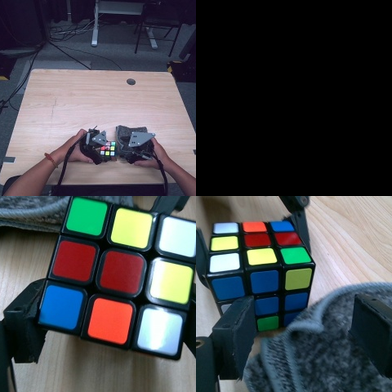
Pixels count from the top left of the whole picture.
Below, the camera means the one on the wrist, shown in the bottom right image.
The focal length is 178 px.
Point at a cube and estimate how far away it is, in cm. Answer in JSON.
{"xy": [263, 265], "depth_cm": 8.0}
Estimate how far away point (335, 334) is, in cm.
11.8
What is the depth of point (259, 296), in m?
0.093
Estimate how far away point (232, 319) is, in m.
0.068
